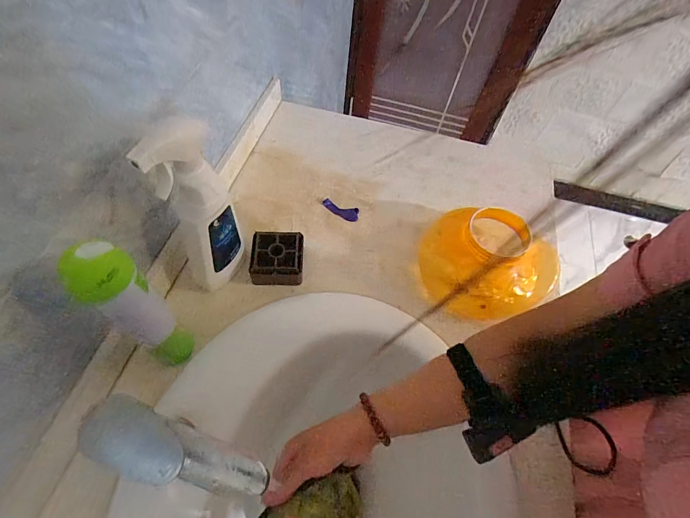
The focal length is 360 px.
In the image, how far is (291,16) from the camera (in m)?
0.917

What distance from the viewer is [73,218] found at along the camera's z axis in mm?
344

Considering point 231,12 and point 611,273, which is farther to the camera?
point 231,12

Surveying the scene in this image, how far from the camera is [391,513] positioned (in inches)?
19.22

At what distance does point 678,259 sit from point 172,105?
20.77 inches

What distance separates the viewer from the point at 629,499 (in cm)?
42.5

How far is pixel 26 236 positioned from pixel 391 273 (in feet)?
1.490

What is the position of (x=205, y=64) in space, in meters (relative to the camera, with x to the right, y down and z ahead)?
(-0.204, -0.285, 0.516)

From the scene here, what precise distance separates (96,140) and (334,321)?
36.5 cm

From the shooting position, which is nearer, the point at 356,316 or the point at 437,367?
the point at 437,367

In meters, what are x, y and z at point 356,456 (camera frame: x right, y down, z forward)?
(0.012, 0.205, 0.384)

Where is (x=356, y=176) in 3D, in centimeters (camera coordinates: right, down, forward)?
(2.3, -16.4, 71.1)

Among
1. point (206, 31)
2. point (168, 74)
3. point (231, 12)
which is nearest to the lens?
point (168, 74)

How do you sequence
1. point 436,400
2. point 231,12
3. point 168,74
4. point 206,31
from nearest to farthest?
1. point 436,400
2. point 168,74
3. point 206,31
4. point 231,12

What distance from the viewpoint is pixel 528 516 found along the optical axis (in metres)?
0.458

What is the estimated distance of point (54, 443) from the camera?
1.281 feet

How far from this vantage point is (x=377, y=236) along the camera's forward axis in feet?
2.076

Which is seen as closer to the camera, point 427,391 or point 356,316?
point 427,391

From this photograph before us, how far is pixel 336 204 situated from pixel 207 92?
27.7 centimetres

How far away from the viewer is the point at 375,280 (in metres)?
0.582

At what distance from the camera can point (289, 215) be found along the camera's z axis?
64.2 cm

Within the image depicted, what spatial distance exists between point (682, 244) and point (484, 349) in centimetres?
18.3

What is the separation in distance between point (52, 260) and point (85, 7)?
0.740 feet
